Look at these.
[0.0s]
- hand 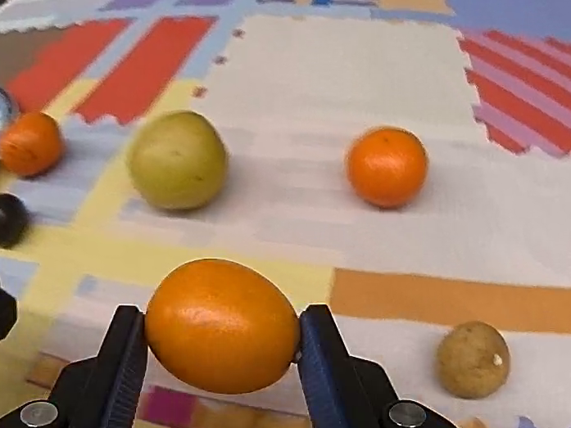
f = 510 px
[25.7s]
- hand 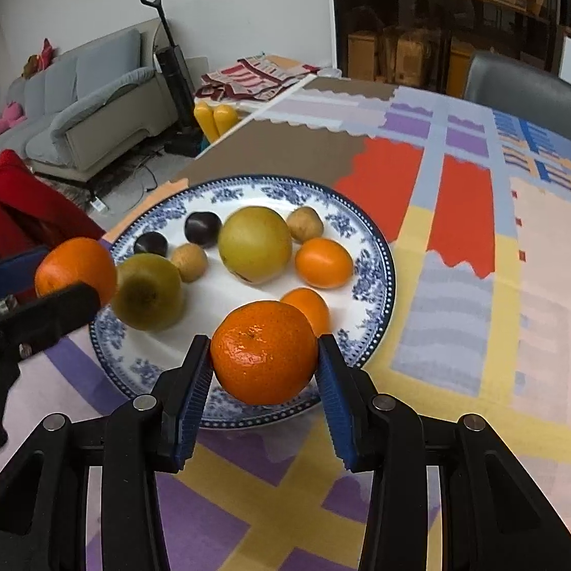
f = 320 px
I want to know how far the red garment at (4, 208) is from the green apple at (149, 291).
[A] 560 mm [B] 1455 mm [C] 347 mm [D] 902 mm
[C] 347 mm

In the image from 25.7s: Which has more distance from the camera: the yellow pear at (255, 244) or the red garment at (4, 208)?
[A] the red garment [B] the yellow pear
[A] the red garment

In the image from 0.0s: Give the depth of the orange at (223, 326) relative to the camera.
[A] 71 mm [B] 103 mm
[B] 103 mm

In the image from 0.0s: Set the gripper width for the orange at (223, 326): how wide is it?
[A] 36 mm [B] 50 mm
[A] 36 mm

